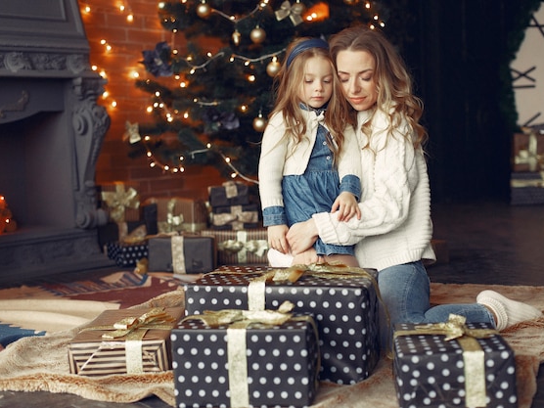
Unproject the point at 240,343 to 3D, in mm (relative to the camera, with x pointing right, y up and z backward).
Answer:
(-85, -375, -2086)

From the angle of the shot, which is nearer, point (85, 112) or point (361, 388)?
point (361, 388)

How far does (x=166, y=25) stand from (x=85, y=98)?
2.16ft

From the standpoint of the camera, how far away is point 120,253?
177 inches

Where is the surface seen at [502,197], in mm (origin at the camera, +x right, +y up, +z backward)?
(2090, 62, -7049)

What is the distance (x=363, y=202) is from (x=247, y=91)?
6.68 feet

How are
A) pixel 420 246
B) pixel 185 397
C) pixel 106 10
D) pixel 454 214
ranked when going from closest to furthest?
pixel 185 397
pixel 420 246
pixel 106 10
pixel 454 214

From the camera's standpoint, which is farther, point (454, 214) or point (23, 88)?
point (454, 214)

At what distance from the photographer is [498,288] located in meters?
3.54

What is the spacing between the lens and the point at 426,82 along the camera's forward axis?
22.6 feet

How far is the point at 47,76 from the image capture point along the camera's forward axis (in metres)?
4.23

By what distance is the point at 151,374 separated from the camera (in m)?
2.41

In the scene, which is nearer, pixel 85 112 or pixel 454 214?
pixel 85 112

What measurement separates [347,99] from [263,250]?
5.69 feet

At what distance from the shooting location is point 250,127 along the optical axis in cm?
476

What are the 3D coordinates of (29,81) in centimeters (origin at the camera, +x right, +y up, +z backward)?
(-132, 67, -425)

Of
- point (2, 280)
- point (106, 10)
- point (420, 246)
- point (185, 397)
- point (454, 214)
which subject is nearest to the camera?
point (185, 397)

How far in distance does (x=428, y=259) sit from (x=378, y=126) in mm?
512

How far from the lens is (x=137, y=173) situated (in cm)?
520

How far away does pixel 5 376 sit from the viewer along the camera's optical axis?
251 cm

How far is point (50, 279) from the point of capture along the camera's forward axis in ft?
13.9

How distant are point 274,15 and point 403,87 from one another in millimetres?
1809

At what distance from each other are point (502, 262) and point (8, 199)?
9.43 ft
